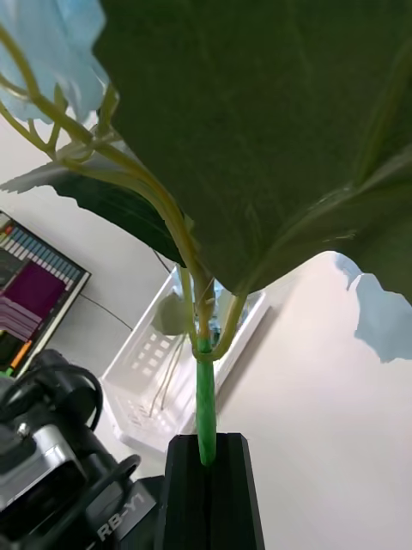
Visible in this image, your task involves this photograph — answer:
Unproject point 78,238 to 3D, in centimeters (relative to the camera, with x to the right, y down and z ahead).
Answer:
(-77.2, -23.7, 211.2)

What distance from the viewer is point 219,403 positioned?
1.943 ft

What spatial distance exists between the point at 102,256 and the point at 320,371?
1913 millimetres

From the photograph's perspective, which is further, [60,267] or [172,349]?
[60,267]

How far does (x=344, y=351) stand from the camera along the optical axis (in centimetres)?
46.3

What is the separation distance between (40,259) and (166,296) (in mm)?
1499

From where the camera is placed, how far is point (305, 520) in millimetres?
374

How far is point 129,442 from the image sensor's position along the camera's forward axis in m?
0.542

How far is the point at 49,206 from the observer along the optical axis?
6.606ft

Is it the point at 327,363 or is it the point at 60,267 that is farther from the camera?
the point at 60,267

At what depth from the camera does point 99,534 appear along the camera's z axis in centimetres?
18.7

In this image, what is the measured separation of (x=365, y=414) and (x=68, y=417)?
32.7cm

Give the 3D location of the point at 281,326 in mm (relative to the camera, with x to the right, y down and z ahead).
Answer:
(138, 88, 588)

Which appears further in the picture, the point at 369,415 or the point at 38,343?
the point at 38,343

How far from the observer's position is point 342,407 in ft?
1.376

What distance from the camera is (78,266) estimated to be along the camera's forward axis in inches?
83.33

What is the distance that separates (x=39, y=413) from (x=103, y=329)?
2.020 meters
